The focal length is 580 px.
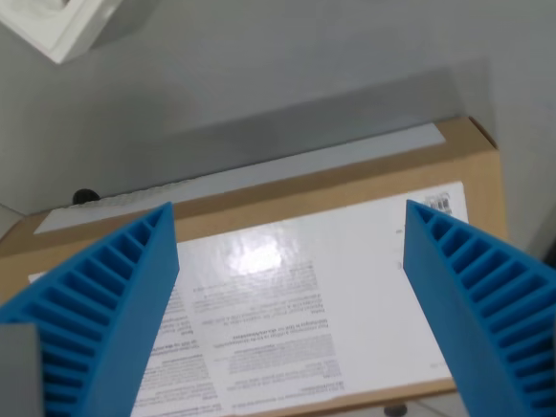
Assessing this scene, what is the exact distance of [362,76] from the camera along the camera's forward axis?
0.340 m

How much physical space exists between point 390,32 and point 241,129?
0.337ft

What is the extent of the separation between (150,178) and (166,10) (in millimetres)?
102

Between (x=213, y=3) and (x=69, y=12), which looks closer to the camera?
(x=69, y=12)

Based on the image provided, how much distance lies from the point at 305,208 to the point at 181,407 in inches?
6.24

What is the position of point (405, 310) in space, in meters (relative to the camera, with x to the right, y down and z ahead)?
(0.073, 0.059, 0.333)

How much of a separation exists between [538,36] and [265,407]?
0.897 ft

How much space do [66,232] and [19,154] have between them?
0.067 meters

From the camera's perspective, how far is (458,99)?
1.130 ft

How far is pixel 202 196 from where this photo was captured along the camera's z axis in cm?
33.7

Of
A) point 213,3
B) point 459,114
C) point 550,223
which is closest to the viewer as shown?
point 213,3

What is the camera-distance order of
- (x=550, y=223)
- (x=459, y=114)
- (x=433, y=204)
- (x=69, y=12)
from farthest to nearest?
(x=550, y=223)
(x=459, y=114)
(x=433, y=204)
(x=69, y=12)

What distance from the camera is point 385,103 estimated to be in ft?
1.138

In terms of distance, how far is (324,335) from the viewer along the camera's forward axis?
0.343m

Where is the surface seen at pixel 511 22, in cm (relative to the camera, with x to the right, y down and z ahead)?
(13.0, -10.3, 32.6)

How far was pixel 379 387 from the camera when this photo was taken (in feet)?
1.175

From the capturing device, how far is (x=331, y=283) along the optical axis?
328 millimetres

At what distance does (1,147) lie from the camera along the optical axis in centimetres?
36.4

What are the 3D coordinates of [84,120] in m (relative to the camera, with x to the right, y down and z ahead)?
(-0.116, -0.053, 0.355)

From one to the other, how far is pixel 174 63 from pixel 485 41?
177 millimetres

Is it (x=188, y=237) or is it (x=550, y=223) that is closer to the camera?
(x=188, y=237)

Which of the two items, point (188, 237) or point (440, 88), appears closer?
point (188, 237)

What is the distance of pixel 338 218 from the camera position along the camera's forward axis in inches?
12.29
